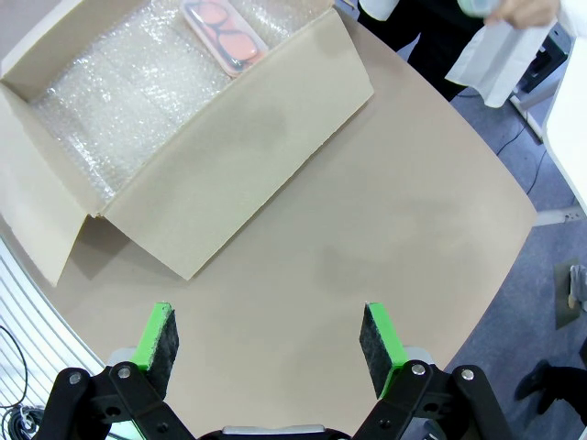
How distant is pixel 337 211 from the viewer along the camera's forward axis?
0.400 meters

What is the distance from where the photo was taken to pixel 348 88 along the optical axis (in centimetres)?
37.6

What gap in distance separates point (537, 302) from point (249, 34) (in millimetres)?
1717

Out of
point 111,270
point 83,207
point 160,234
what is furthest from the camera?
point 111,270

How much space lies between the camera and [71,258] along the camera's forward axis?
351 millimetres

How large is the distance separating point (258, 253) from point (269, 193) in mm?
71

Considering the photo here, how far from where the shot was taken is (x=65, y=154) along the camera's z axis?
334 millimetres

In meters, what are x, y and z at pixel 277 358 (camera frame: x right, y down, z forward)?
(-0.020, 0.160, 0.373)

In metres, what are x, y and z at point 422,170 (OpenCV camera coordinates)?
(0.175, -0.075, 0.422)

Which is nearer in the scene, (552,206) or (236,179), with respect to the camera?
(236,179)

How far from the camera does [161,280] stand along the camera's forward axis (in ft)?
1.197

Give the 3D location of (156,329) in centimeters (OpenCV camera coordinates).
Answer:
(-5.2, 3.9, 11.3)

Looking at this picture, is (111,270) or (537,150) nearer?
(111,270)

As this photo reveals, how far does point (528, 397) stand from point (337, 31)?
1.915 m

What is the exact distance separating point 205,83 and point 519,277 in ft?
5.170

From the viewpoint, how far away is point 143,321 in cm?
35.7

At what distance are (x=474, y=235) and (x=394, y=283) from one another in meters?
0.146

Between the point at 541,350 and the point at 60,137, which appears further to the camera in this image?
the point at 541,350

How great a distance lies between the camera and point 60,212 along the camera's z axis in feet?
0.871

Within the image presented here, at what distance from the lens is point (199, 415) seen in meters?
0.354

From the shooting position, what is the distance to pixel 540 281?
132.6 centimetres

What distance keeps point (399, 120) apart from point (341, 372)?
1.129ft

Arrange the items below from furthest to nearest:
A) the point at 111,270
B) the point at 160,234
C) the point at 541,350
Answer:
1. the point at 541,350
2. the point at 111,270
3. the point at 160,234
